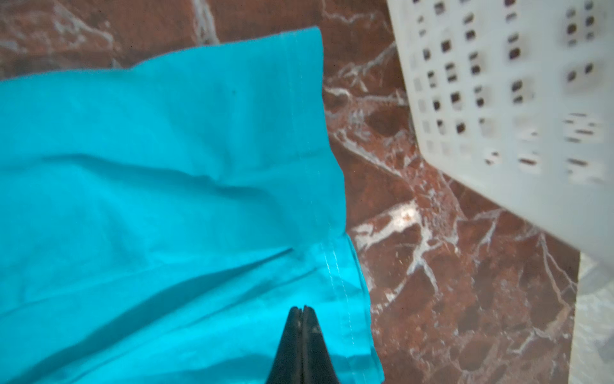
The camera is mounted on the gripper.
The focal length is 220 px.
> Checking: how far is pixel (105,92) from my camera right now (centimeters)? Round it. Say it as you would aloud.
Ten centimetres
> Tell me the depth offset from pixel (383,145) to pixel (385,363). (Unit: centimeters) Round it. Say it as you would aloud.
Three centimetres
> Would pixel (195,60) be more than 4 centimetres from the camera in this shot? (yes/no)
Yes
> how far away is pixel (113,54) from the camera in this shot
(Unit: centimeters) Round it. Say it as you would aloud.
Ten centimetres
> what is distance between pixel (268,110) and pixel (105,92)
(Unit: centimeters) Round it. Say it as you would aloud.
Seven centimetres
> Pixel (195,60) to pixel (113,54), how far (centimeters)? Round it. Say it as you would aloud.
Four centimetres
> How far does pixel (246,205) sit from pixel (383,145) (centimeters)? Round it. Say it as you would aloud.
Nine centimetres
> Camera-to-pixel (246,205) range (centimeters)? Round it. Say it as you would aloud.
Twelve centimetres
